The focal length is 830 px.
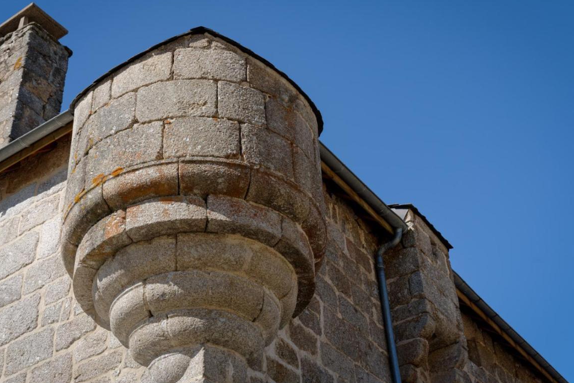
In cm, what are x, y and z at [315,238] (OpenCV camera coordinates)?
(14, 23, 399)

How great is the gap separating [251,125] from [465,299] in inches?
142

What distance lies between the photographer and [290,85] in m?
4.30

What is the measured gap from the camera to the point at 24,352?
4594 millimetres

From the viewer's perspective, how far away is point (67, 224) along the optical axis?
3831mm

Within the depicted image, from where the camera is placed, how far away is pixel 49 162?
5.40 metres

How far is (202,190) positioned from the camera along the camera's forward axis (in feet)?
11.8

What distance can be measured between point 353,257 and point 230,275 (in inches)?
86.8

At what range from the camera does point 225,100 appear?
3895mm

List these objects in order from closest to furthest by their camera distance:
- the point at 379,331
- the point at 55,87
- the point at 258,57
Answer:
1. the point at 258,57
2. the point at 379,331
3. the point at 55,87

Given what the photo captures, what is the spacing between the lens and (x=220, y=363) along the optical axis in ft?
11.6

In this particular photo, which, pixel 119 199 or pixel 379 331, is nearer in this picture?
pixel 119 199

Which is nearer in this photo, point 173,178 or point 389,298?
point 173,178

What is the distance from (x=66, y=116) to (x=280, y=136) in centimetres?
161

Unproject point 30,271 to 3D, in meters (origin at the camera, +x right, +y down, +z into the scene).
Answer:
(-1.53, 0.48, 4.93)

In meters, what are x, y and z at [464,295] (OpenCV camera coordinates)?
(1.46, 0.86, 6.80)

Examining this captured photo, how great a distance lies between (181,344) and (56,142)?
2327mm

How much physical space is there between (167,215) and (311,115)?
1.22m

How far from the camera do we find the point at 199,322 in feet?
11.6

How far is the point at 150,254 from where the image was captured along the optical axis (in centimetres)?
359

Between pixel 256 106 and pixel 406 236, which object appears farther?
pixel 406 236

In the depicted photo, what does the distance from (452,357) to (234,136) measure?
2982mm

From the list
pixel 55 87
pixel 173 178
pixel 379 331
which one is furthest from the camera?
pixel 55 87
